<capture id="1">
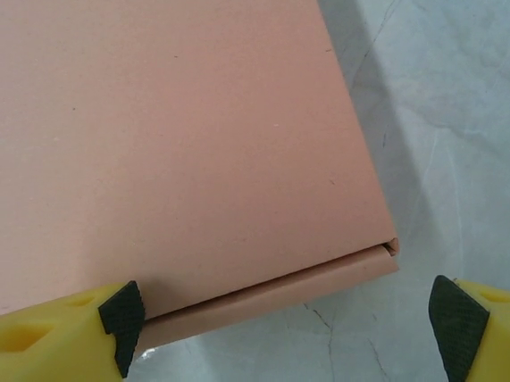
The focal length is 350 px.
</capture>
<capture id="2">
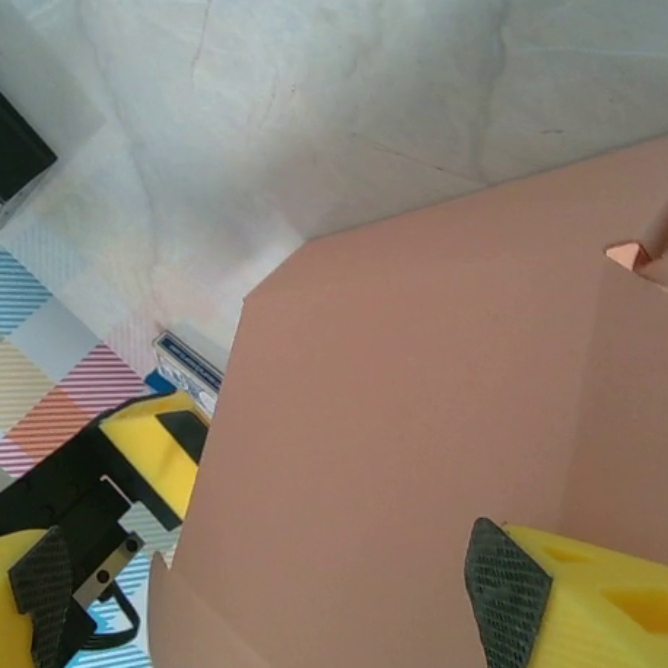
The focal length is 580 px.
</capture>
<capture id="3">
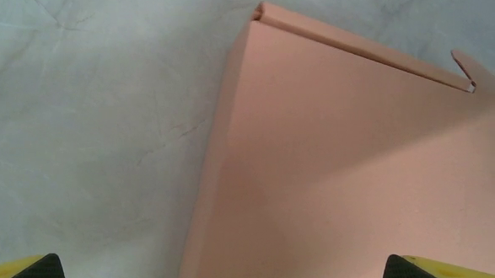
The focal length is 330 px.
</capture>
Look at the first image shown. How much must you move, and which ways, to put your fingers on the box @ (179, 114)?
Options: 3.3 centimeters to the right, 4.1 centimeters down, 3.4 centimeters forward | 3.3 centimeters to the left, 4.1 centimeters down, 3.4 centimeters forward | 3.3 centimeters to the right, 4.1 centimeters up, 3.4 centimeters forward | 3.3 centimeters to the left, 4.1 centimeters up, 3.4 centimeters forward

3.3 centimeters to the left, 4.1 centimeters up, 3.4 centimeters forward

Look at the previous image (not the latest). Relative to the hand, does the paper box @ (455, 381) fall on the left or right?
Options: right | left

right

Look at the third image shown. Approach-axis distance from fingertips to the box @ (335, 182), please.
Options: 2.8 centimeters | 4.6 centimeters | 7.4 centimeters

4.6 centimeters

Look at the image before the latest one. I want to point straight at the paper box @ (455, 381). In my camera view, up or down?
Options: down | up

up

